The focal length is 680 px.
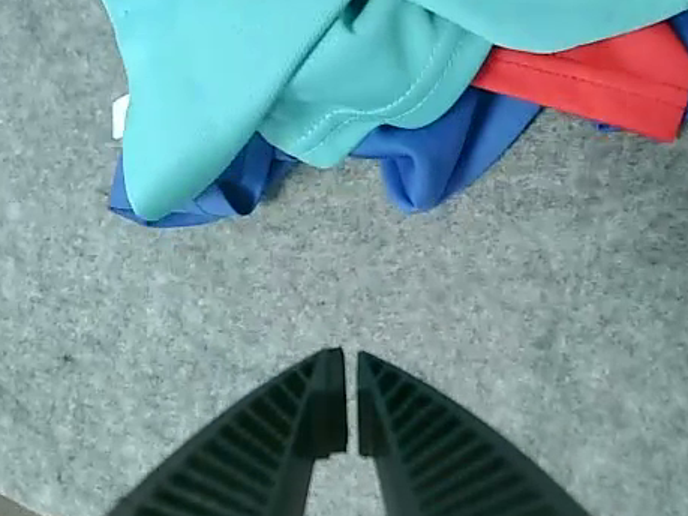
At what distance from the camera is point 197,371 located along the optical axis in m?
0.301

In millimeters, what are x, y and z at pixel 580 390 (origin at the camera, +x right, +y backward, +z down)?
(84, -237, 47)

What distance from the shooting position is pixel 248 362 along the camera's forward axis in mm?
291

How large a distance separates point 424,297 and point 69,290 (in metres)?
0.176

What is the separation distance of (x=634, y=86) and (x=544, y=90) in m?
0.029

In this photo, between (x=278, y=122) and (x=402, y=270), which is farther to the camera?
(x=402, y=270)

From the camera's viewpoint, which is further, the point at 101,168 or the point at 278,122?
the point at 101,168

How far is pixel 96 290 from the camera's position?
32.4 centimetres

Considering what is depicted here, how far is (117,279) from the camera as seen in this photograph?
31.9cm

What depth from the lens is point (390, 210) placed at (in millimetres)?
267

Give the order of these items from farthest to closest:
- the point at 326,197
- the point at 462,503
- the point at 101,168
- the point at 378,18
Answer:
the point at 101,168
the point at 326,197
the point at 378,18
the point at 462,503

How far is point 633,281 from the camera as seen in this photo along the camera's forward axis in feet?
0.755

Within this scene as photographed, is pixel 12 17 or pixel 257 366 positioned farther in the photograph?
pixel 12 17

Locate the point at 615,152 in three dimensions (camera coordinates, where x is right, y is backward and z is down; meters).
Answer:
(0.096, -0.233, -0.037)

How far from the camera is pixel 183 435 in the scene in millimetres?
303

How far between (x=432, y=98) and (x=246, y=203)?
0.096 metres

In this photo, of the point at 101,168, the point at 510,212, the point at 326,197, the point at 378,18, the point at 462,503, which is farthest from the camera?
the point at 101,168

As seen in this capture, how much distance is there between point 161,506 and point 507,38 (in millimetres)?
167

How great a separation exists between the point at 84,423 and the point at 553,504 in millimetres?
284

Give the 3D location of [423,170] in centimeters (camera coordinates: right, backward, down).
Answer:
(2.6, -22.2, -2.9)

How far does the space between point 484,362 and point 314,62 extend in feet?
0.412

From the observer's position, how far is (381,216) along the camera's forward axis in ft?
0.879

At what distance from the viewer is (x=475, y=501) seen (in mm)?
89
